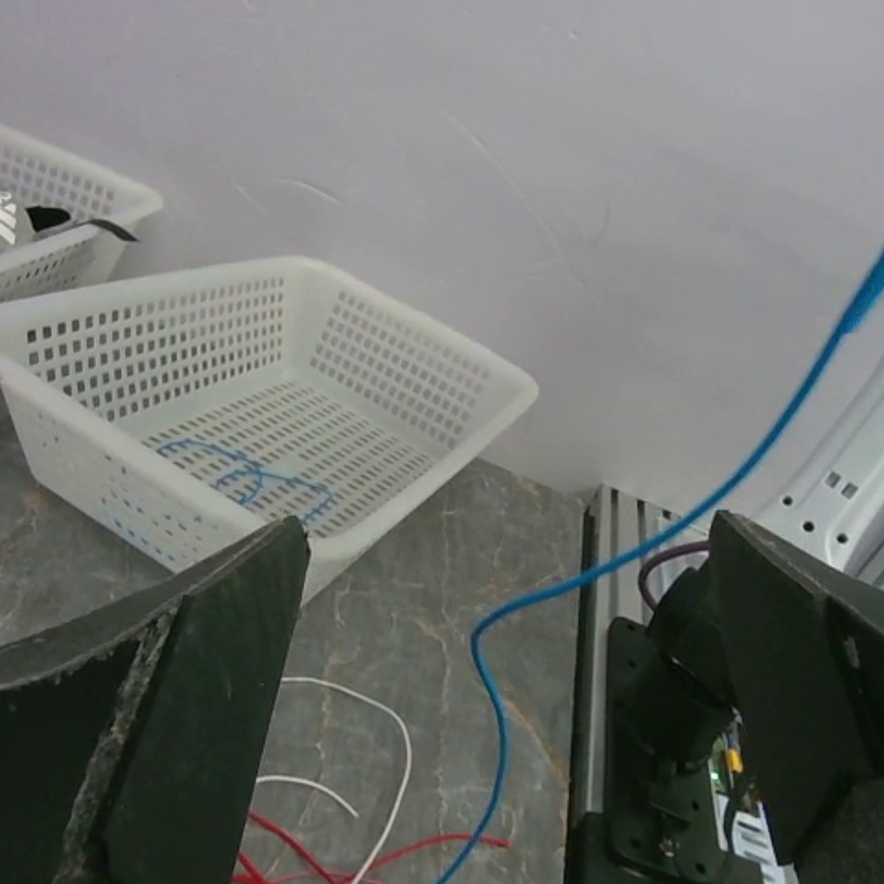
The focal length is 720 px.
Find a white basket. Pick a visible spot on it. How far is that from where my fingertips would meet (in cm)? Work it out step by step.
Where the fingertips would meet: pixel (507, 534), depth: about 14.9 cm
White basket: pixel (150, 382), depth: about 53.2 cm
Forward = object depth - fingertip depth = 53.2 - 14.9 = 38.3 cm
Right of the fingertips: about -26.9 cm
Down from the fingertips: about -6.5 cm
Total distance = sqrt(forward^2 + right^2 + down^2) = sqrt(38.3^2 + (-26.9)^2 + (-6.5)^2) = 47.3 cm
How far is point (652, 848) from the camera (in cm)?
40.0
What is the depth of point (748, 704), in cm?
12.4
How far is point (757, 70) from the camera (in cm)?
57.1
